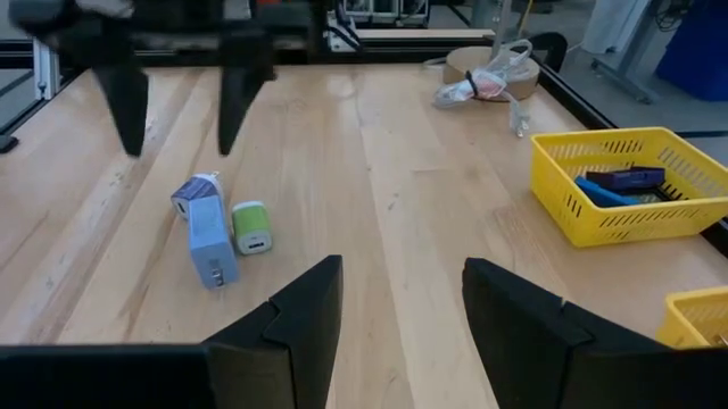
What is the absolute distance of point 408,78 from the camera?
1.957 feet

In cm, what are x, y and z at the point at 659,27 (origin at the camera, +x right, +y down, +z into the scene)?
(204.6, -124.7, 253.9)

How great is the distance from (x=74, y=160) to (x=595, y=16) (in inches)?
147.45

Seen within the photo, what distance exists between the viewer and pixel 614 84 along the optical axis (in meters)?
2.711

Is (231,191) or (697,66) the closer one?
(231,191)

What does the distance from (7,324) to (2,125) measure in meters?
0.328

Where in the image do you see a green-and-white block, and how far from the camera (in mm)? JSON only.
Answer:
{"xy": [253, 225], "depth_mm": 303}

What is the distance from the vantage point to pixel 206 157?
1.377 feet

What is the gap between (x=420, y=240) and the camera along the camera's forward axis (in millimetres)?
335

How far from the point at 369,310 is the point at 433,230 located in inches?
4.15

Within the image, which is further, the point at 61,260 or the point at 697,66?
the point at 697,66

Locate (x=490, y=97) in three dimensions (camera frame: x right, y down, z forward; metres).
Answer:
(0.174, -0.153, 0.511)

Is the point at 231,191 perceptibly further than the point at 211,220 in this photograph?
Yes

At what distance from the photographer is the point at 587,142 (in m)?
0.374

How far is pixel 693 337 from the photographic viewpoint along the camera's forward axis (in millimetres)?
210

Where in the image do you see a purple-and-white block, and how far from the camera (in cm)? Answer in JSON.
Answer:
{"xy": [196, 190], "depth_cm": 33.3}

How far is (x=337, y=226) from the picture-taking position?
0.344 meters

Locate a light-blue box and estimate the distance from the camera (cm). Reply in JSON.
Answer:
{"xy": [211, 245], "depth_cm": 26.5}

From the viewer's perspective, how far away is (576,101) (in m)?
0.515

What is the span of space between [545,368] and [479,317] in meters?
0.027
